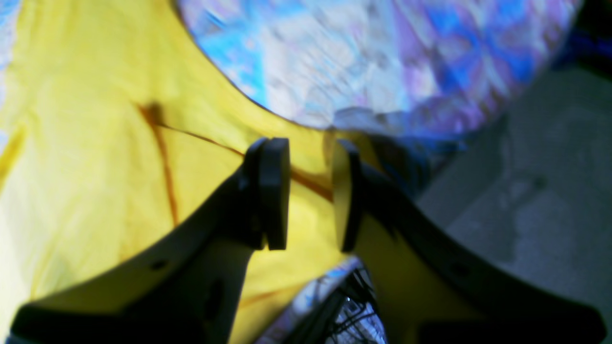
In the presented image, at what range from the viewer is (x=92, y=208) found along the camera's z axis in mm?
260

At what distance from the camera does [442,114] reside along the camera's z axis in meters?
0.150

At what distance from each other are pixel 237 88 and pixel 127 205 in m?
0.154

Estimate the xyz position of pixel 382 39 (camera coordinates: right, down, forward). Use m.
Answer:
(0.046, -0.081, 0.160)

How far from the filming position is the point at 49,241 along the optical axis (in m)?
0.282

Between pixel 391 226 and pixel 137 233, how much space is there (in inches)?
9.75

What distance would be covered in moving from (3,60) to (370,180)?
486 mm

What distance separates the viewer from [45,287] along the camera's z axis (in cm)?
26.5

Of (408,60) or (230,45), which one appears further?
(230,45)

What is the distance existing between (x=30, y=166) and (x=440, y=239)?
0.422 metres

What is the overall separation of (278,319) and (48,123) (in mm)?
325

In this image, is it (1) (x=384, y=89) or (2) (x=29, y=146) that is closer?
(1) (x=384, y=89)

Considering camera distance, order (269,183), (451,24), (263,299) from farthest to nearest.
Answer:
(263,299), (451,24), (269,183)

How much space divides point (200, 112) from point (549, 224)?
0.604m

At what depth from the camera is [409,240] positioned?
64mm

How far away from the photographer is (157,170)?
230mm

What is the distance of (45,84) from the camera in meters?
0.287

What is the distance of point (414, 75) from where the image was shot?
15.5cm

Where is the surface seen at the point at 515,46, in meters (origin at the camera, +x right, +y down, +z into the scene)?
(0.112, -0.067, 0.138)

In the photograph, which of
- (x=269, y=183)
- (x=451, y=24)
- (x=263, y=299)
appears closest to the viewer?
(x=269, y=183)

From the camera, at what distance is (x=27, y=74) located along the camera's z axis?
301mm

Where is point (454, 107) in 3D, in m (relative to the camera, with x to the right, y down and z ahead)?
(0.084, -0.037, 0.148)
